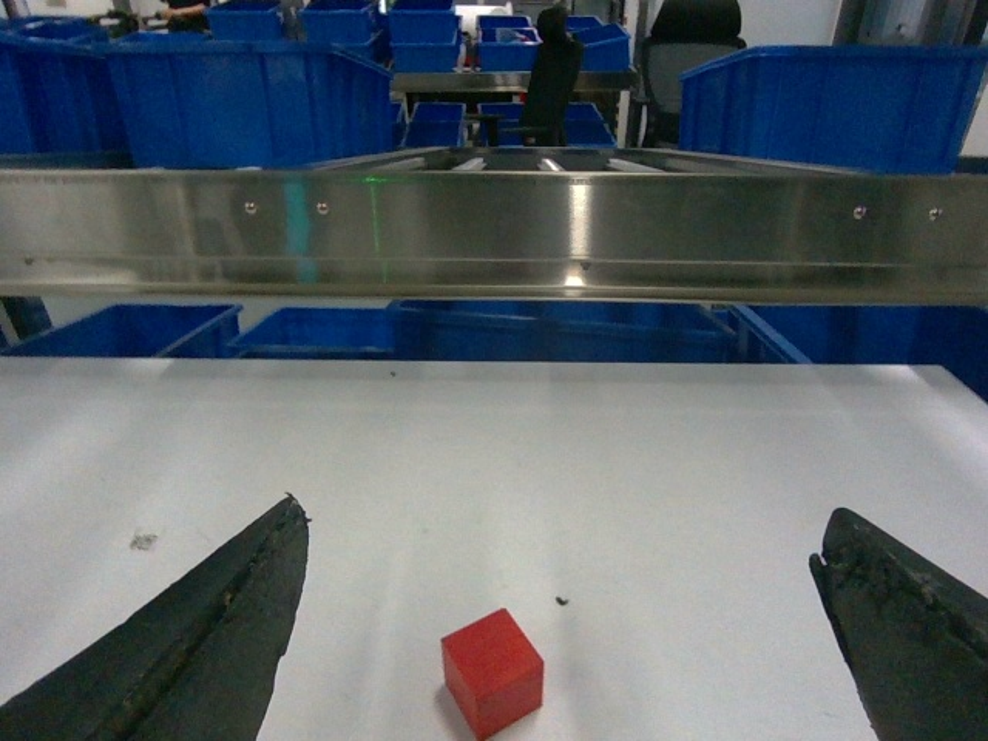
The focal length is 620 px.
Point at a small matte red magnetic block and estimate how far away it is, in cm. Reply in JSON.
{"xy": [491, 670], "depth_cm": 27.0}
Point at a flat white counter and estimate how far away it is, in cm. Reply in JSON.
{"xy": [618, 462], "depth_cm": 45.4}
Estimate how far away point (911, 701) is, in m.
0.082
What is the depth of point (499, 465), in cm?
44.9
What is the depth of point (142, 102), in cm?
91.4
